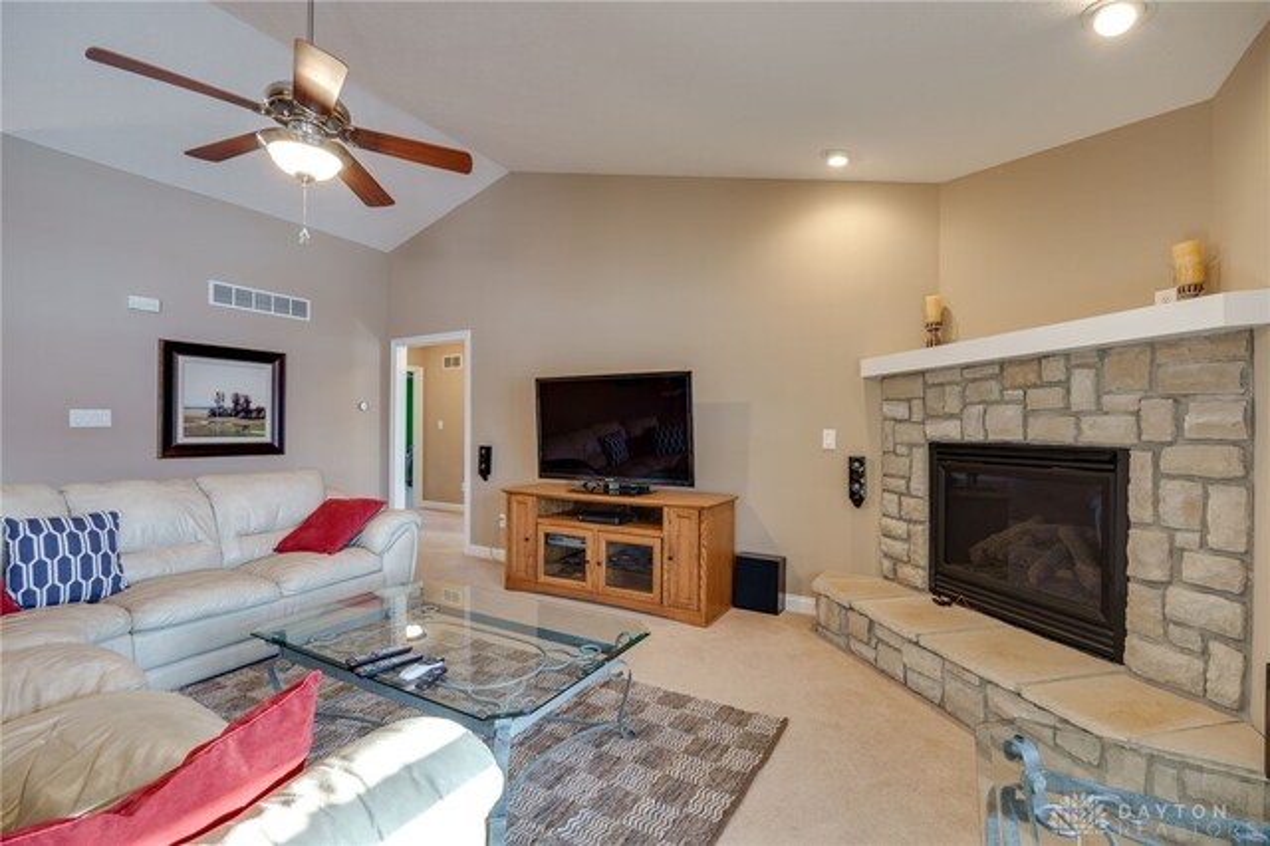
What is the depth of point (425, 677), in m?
1.86
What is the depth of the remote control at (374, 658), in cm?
198.0
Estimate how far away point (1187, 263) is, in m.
2.21
